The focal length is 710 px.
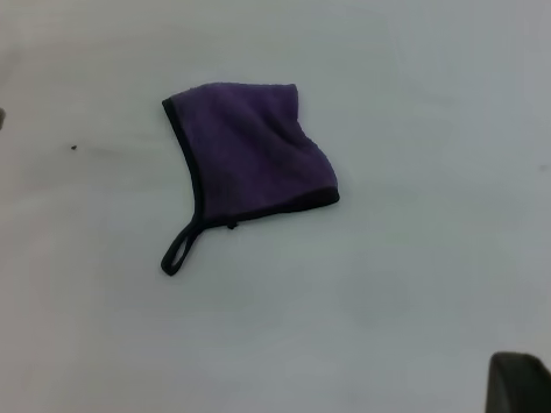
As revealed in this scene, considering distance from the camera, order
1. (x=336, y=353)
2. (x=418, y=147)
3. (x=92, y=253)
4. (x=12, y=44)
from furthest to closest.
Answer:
(x=12, y=44) → (x=418, y=147) → (x=92, y=253) → (x=336, y=353)

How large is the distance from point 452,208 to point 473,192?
0.02m

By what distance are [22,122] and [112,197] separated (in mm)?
106

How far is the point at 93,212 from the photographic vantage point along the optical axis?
0.54m

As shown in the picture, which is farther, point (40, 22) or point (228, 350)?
point (40, 22)

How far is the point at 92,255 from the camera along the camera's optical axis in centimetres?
52.4

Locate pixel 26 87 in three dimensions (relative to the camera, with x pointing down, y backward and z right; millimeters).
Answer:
(-99, -603, -207)

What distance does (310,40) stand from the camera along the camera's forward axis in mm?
629

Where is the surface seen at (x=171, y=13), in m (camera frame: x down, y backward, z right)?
(-0.175, -0.647, -0.093)

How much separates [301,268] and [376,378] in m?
0.10

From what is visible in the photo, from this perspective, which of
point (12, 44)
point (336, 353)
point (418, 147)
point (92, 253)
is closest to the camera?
point (336, 353)

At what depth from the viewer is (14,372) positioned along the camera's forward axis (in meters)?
0.48

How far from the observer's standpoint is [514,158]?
1.846ft

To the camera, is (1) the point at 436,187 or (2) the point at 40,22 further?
(2) the point at 40,22

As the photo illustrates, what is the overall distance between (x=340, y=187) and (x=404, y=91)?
0.11 metres

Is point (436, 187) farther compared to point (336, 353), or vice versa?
point (436, 187)

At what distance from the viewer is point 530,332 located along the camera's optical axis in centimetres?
48.8

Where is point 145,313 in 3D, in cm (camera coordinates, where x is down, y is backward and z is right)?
(7.5, -50.0, -9.1)

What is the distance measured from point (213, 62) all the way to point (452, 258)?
0.871 feet

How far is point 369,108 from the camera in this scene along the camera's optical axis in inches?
23.22

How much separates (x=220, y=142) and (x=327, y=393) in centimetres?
21.5

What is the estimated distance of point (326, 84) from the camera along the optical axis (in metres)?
0.60

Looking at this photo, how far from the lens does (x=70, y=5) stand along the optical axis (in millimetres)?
652
